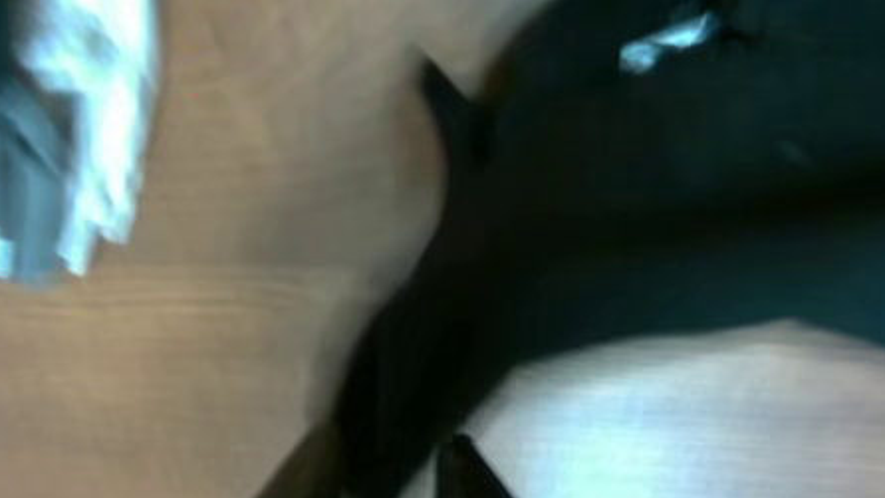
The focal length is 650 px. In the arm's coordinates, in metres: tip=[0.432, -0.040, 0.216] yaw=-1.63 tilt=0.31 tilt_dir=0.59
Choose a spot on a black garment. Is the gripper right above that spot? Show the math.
Black garment: at (778, 179)
Spot straight below the gripper: (478, 204)
Offset right in the image ~ 0.131 m
Offset up in the image ~ 0.018 m
Image right, in the arm's axes = (cos(yaw), sin(yaw)) = (cos(-1.63), sin(-1.63)) = (-0.059, -0.998)
Image up, in the arm's axes = (-sin(yaw), cos(yaw)) = (0.998, -0.059)
Move = offset right * image right + offset up * image up = 0.131 * (-0.059, -0.998) + 0.018 * (0.998, -0.059) = (0.010, -0.132) m
Target = tip + move = (0.432, -0.040) + (0.010, -0.132) = (0.442, -0.172) m
Distance to move = sqrt(0.010**2 + (-0.132)**2) = 0.132 m
Lined up (within 0.02 m)? 0.132 >= 0.02, so no
